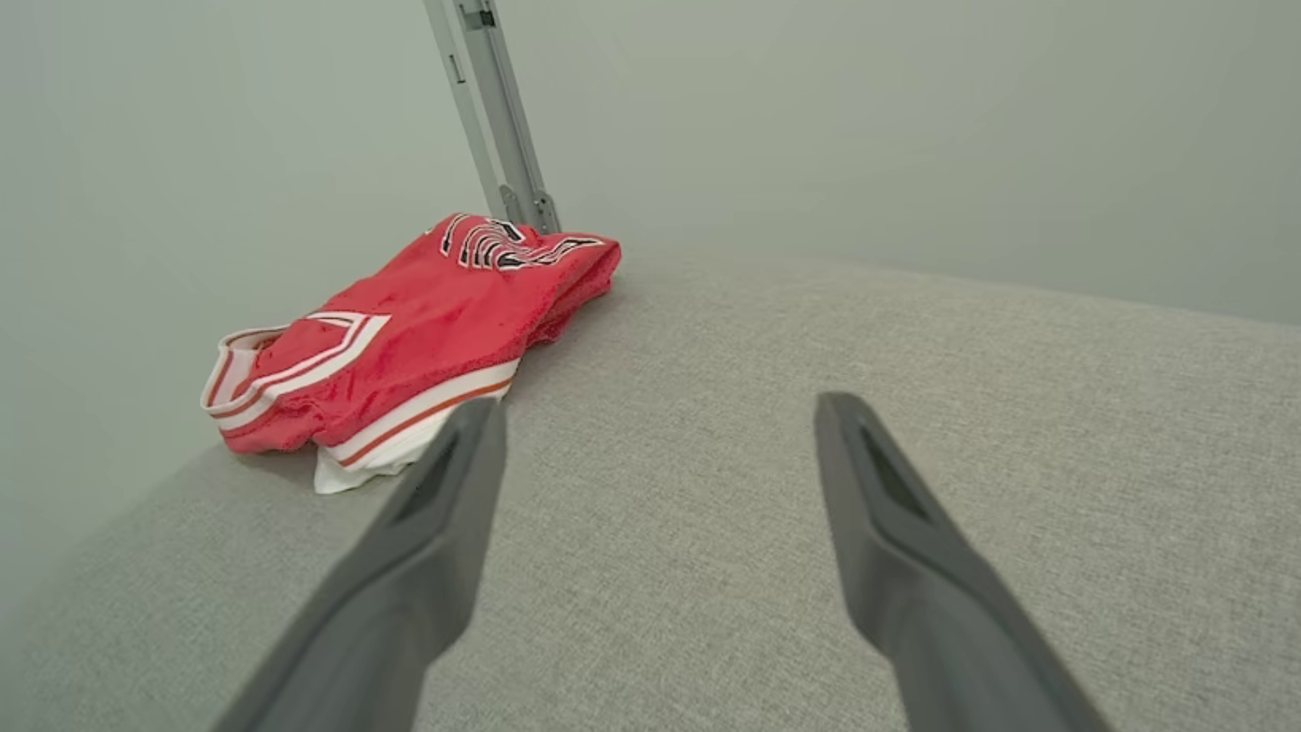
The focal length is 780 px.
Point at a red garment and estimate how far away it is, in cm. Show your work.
Pixel: (353, 377)
Edge pixels: (231, 448), (614, 241)
Size in the image = √((614 - 231)² + (448 - 241)²) = 435 px
Physical size ≈ 25.5 cm
Depth = focal length × physical size / size in the image = 780 × 25.5 / 435 = 45.7 cm
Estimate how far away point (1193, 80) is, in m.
0.61
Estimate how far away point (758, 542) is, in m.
0.31
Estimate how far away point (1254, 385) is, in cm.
33.1
